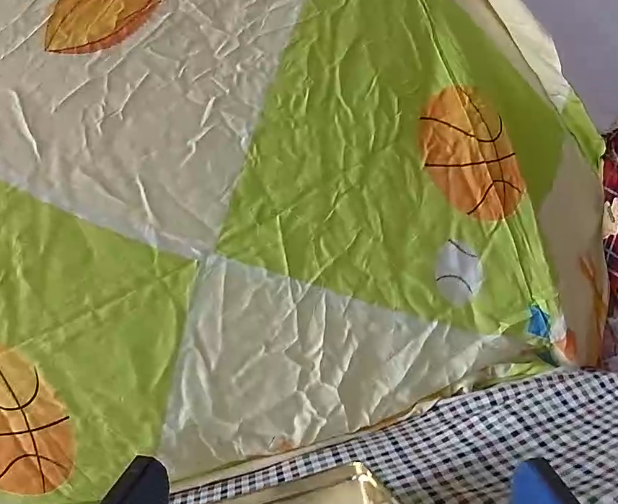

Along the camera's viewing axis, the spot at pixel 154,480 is 3.8 inches out.
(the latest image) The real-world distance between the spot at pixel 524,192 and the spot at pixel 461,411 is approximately 10.4 inches.
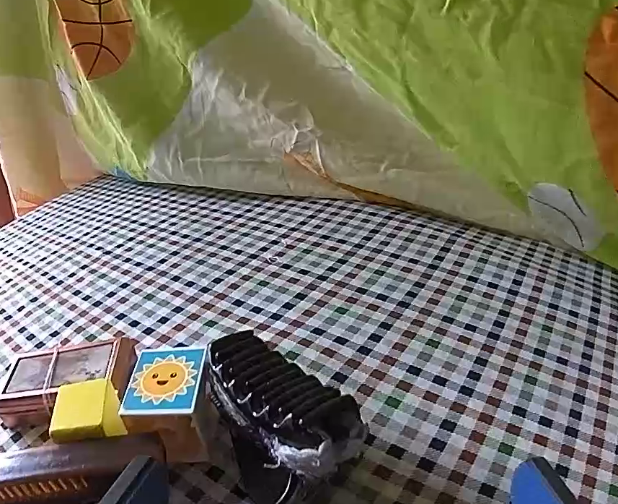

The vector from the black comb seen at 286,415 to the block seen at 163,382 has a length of 2.4 inches.
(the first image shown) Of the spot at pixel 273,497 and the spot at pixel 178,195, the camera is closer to the spot at pixel 273,497.
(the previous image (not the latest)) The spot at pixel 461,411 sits 15.7 inches from the camera.
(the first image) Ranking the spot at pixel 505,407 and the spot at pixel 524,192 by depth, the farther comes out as the spot at pixel 524,192.
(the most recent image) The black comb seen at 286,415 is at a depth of 5.0 inches.
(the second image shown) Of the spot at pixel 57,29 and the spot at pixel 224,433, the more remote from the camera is the spot at pixel 57,29.
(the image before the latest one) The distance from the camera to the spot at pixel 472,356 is 17.5 inches.
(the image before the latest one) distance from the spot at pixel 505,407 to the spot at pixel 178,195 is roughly 14.0 inches
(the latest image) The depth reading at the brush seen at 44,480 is 5.1 inches.
